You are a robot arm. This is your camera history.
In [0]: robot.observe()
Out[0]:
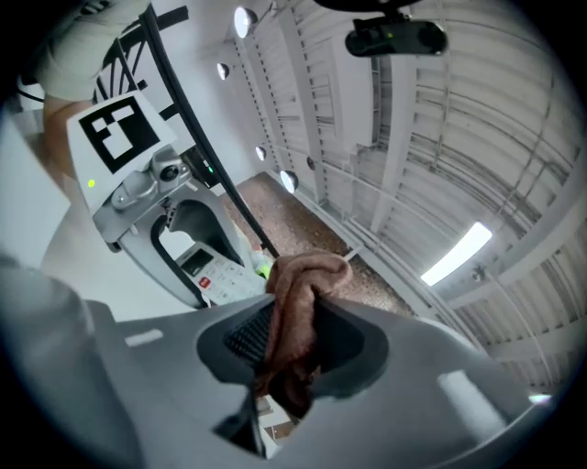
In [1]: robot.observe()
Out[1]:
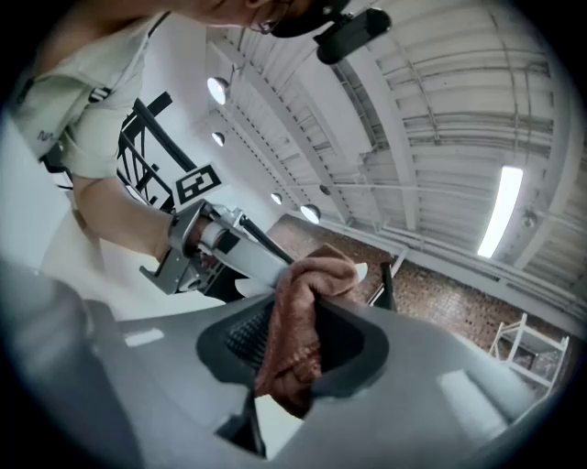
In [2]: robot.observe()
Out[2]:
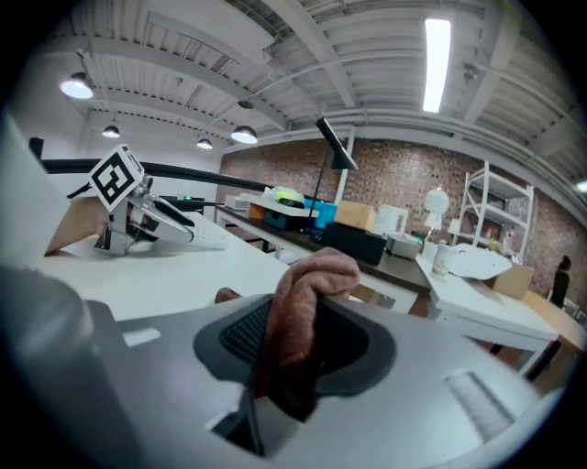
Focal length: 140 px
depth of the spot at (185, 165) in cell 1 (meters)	0.7
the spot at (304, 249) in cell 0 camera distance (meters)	3.2
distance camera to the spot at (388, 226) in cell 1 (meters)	2.5
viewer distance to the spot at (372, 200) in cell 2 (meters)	2.2
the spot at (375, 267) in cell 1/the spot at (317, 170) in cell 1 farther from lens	spot at (317, 170) in cell 1
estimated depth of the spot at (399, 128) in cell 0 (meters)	1.1
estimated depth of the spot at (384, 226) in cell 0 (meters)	2.5
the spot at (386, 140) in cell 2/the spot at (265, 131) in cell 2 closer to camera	spot at (386, 140) in cell 2
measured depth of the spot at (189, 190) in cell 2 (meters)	5.0
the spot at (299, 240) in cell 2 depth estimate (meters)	0.5
